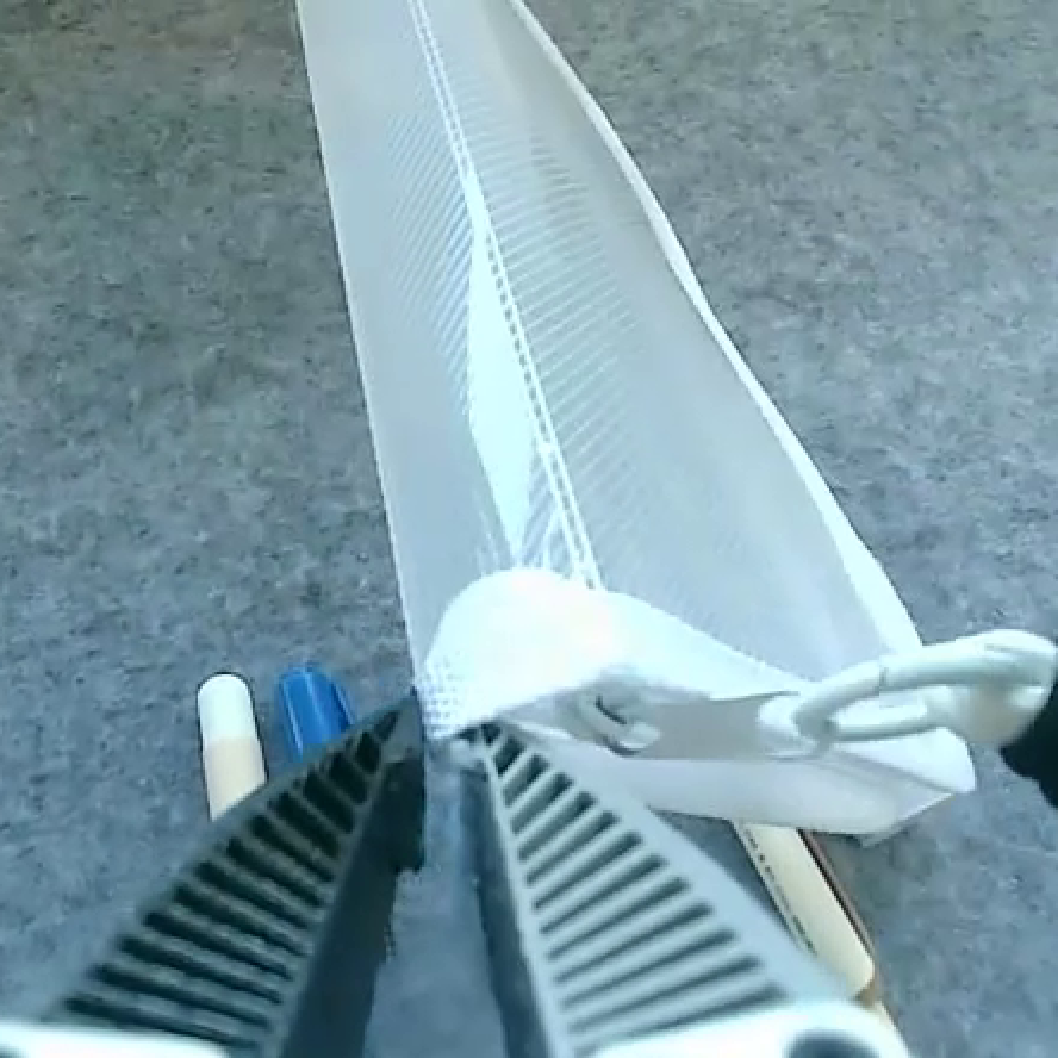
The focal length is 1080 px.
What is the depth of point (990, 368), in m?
0.288
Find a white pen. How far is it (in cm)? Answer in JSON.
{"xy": [229, 739], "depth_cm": 22.4}
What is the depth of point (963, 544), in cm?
25.9
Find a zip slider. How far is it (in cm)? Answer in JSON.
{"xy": [615, 711], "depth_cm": 12.4}
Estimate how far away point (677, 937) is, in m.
0.088
